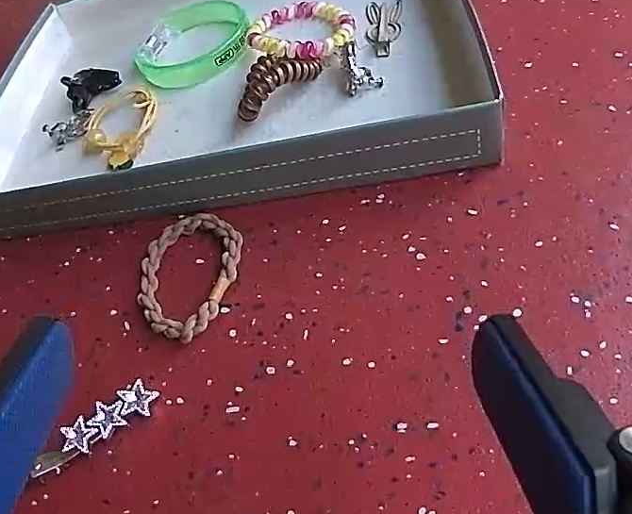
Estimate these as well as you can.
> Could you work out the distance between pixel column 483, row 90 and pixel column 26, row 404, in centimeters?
22.0 cm
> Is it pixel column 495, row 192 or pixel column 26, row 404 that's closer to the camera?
pixel column 26, row 404
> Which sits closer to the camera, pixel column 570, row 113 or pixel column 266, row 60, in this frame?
pixel column 570, row 113
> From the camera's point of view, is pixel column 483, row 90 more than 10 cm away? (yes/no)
yes
